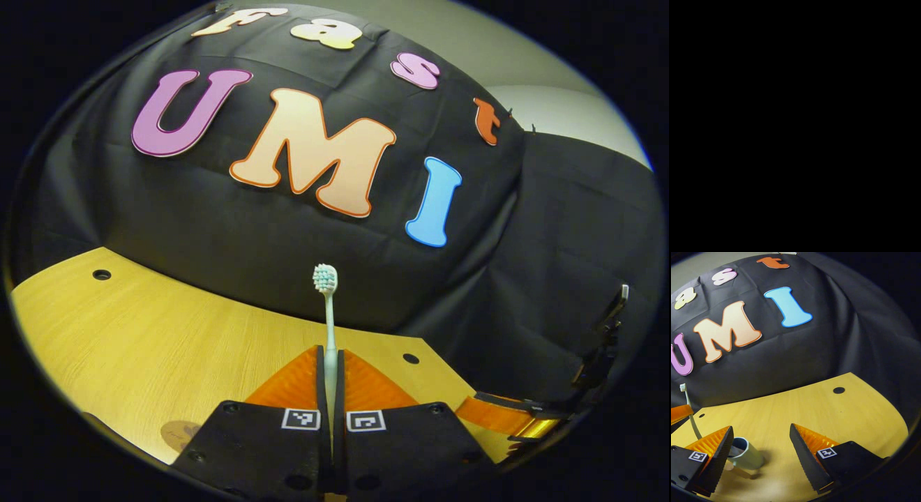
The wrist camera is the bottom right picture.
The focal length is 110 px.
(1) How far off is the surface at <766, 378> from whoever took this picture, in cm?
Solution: about 58.5 centimeters
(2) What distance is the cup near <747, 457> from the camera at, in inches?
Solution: about 6.0 inches
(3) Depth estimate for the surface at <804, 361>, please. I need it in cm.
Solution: about 58.1 centimeters
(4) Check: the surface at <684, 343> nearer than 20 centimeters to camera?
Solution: no
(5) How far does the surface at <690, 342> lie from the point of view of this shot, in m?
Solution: about 0.419 meters
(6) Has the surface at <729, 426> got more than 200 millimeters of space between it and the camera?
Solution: no
